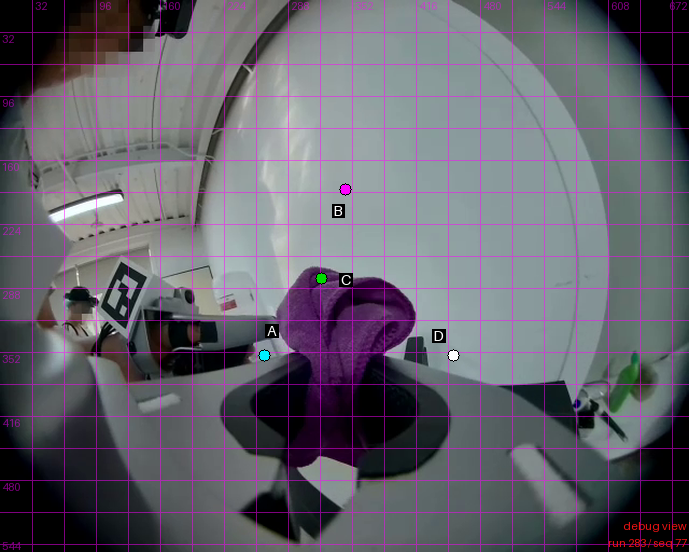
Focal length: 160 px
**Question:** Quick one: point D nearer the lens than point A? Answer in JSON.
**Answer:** {"value": true}

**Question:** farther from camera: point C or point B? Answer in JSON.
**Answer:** {"value": "point B"}

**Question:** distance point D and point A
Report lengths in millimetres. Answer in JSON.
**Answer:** {"value_mm": 1251}

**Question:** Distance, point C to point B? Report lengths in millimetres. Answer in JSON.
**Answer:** {"value_mm": 443}

